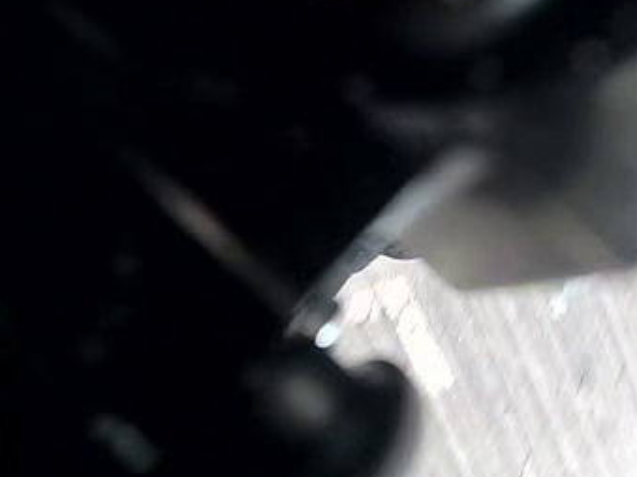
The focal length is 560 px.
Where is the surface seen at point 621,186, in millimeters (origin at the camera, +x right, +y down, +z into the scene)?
(38, -7, 69)

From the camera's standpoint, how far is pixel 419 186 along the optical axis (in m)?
0.06

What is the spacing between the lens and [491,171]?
0.07 m

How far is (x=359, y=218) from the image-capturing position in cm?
5.6

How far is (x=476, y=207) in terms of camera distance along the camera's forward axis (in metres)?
0.07

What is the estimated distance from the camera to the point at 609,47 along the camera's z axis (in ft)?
0.19

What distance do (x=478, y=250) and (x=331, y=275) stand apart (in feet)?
0.10

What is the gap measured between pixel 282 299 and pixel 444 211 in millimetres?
29

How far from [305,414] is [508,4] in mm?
44

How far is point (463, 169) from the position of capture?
66 mm

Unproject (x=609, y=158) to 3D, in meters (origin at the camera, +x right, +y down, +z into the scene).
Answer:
(0.036, -0.010, 0.067)

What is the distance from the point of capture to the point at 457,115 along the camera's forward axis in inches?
2.44

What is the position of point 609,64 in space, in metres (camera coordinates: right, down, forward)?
(0.031, -0.019, 0.059)

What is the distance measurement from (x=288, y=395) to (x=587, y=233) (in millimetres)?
49

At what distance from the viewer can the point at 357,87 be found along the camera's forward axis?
0.06 meters

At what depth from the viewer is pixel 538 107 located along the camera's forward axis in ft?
0.21

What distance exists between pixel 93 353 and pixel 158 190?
1.7cm
